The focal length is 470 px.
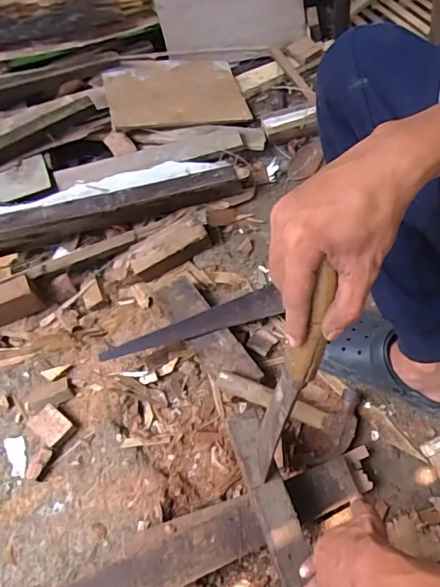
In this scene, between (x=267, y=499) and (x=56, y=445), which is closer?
(x=267, y=499)

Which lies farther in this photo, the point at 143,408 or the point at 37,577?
the point at 143,408

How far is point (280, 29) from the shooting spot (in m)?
1.122

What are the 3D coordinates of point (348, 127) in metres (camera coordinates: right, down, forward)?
(0.119, -0.149, 0.417)

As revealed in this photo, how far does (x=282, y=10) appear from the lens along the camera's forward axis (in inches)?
43.73

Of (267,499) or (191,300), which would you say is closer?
(267,499)

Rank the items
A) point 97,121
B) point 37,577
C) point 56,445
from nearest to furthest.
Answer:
point 37,577, point 56,445, point 97,121

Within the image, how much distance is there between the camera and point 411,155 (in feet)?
0.921

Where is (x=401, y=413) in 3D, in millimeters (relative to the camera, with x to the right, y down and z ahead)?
(290, 191, 693)

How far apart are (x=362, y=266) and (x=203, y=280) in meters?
0.570

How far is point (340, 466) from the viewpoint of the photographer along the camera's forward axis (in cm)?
62.9

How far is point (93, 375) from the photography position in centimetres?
80.8

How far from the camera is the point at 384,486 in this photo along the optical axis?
651mm

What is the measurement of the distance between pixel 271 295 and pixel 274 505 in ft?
1.150

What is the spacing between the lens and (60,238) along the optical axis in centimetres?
91.9

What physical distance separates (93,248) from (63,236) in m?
0.054

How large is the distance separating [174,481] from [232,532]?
143 mm

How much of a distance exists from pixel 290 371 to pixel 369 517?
19.5 centimetres

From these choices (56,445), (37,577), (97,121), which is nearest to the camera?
(37,577)

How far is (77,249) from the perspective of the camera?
3.059ft

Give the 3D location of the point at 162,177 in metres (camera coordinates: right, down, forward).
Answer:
(-0.086, -0.201, 0.891)

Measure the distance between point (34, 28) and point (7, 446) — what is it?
74.8 centimetres

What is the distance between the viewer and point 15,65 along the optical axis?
102.8 cm
